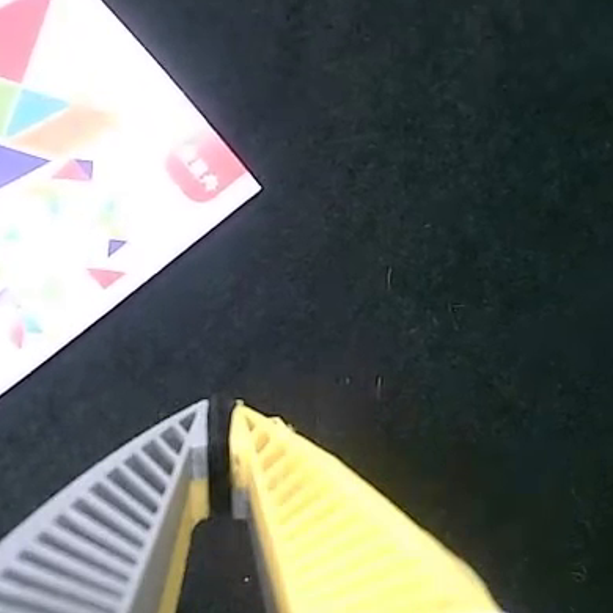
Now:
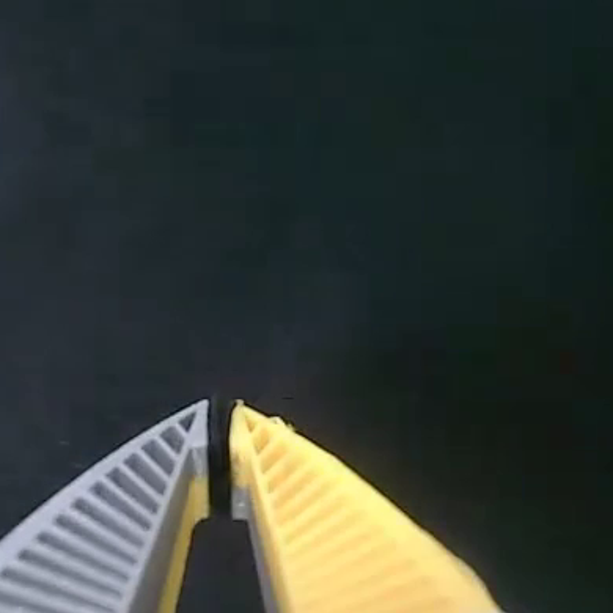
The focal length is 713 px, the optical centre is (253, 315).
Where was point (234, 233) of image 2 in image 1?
[477, 406]
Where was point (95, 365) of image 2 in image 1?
hidden
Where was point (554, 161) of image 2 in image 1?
out of view
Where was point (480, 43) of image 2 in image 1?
out of view
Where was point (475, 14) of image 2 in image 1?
out of view
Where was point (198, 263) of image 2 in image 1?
[435, 424]
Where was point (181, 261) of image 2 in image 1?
[419, 418]
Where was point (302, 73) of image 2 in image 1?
[574, 277]
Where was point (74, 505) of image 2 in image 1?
on the gripper
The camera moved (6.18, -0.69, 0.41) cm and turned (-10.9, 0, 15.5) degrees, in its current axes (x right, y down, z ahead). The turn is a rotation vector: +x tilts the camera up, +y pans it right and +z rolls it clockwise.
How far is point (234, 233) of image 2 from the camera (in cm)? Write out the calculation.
In image 1: (477, 406)
Lens distortion: small
Without the rotation = (477, 406) rotated by (10.9, 0, -15.5) degrees = (475, 208)
Parallax in x = 475 − 234 = 241 px
Pixels from centre = 475 − 253 = 222 px
Depth = (focal length × move right − pixels from centre × move ahead) / parallax = (713 × 6.18 − 222 × 0.41) / 241 = (4406.34 − 91.02) / 241 = 4315.32 / 241 = 17.9 cm
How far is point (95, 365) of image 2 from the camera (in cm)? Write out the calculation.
In image 1: hidden, so can't triangulate
Estimated depth ≈ 18.3 cm
